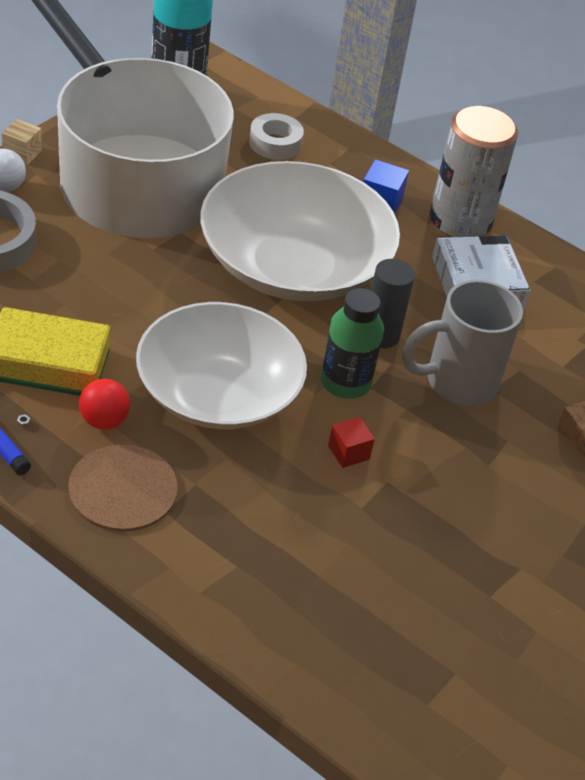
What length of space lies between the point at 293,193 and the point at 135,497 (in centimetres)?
41.0

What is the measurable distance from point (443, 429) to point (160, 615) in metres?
0.320

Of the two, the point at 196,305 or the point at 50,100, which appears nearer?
the point at 196,305

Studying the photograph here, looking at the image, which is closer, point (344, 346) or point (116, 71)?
point (344, 346)

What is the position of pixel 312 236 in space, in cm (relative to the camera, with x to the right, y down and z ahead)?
(2.0, -15.3, 139.6)

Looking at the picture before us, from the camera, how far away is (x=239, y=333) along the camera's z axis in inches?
49.87

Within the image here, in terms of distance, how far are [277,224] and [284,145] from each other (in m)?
0.115

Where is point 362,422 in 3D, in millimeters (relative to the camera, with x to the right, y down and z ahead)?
(60, 28, 1198)

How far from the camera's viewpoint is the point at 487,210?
1400 mm

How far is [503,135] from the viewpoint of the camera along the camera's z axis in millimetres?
1350

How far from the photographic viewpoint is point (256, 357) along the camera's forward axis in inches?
49.65

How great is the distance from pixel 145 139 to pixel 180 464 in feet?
1.460

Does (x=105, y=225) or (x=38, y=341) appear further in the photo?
(x=105, y=225)

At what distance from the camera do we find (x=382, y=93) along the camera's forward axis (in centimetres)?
287.0

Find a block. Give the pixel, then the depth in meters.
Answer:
(351,442), 1.181 meters

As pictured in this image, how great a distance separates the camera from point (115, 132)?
146.8cm

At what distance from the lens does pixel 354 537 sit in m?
1.146

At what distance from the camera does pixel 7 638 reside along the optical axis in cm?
210.7

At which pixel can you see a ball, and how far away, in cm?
(104, 404), 116.5 cm
